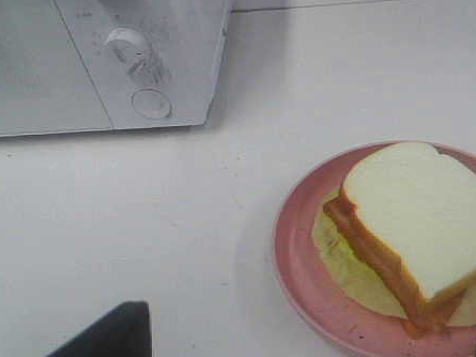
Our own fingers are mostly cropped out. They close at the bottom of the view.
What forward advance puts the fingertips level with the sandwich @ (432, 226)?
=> about 24.6cm
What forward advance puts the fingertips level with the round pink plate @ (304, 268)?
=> about 28.0cm
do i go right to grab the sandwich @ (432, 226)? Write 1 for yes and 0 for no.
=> 1
